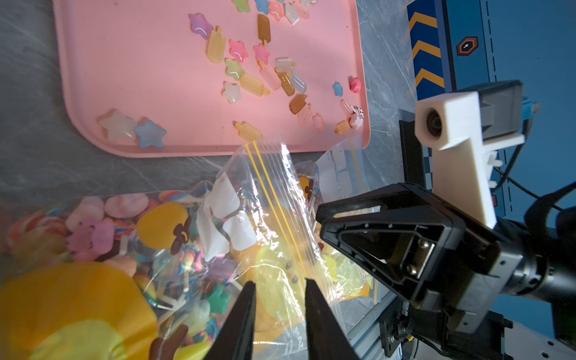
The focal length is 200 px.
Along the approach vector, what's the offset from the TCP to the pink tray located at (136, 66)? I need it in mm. 116 millimetres
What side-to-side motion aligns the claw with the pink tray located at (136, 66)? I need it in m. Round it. 0.11 metres to the left
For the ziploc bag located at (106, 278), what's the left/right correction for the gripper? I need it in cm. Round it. 9 centimetres to the left
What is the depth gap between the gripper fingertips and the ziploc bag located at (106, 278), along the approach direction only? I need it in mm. 9 millimetres
